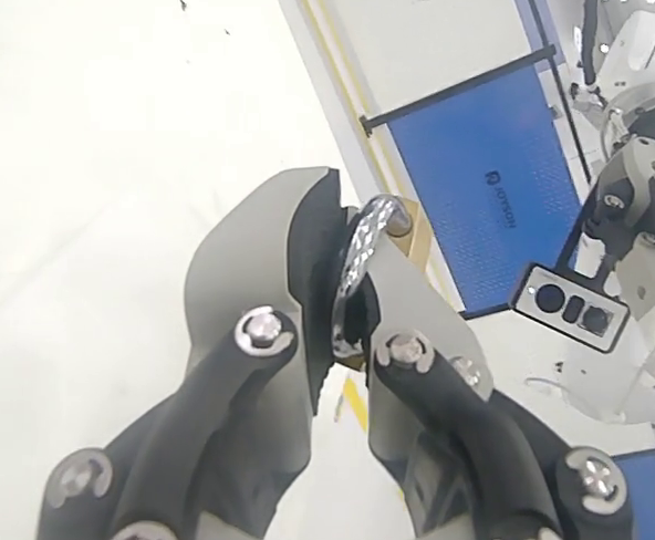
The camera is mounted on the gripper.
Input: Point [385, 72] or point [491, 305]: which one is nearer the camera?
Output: When point [385, 72] and point [491, 305] are compared by distance to the camera, the closer is point [385, 72].
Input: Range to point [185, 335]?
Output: The distance from the camera to point [185, 335] is 1 ft.
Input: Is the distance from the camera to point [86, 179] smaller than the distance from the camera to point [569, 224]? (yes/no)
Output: Yes
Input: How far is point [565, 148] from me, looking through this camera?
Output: From the viewpoint of this photo, point [565, 148] is 10 ft away.
